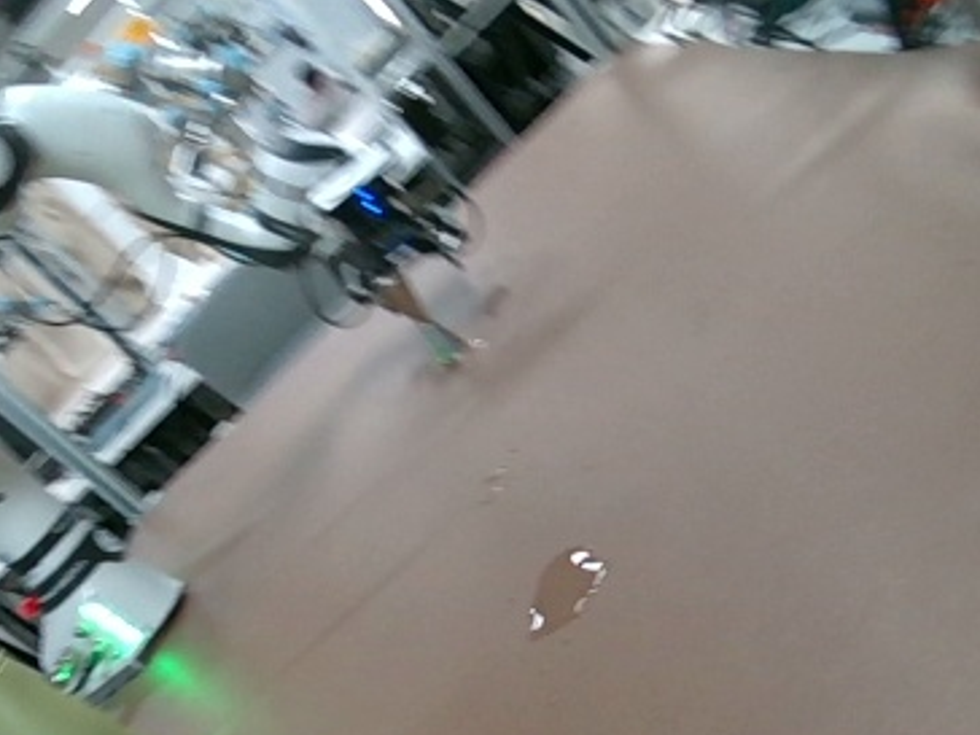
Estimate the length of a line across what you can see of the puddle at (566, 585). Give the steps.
Real size ≈ 7.0 cm
Endpoints: (532, 637), (589, 552)
Apparent size = √((589 − 532)² + (637 − 552)²) = 102 px
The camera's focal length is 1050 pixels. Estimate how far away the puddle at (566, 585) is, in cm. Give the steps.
Distance = focal length × real size / apparent size = 1050 × 7.0 / 102 = 72.1 cm
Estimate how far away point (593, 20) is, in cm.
167.1
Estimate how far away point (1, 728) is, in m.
0.69
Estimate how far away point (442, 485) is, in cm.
98.0
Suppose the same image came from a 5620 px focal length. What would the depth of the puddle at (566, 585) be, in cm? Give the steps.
Distance = focal length × real size / apparent size = 5620 × 7.0 / 102 = 385.7 cm
